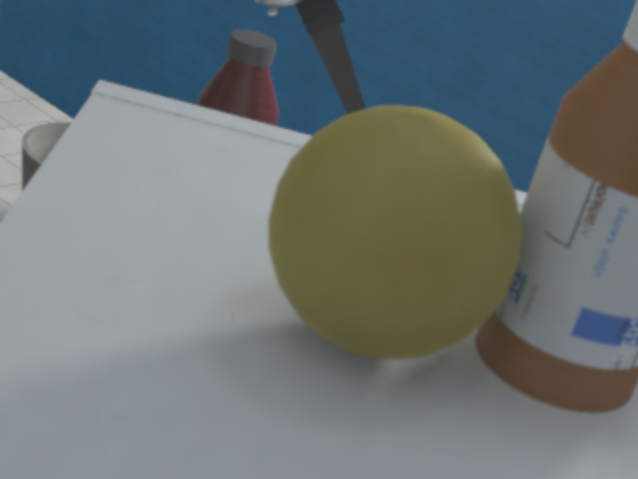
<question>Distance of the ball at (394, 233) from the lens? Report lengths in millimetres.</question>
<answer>286</answer>
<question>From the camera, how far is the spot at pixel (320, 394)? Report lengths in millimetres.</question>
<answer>305</answer>
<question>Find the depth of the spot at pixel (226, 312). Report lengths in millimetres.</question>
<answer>329</answer>
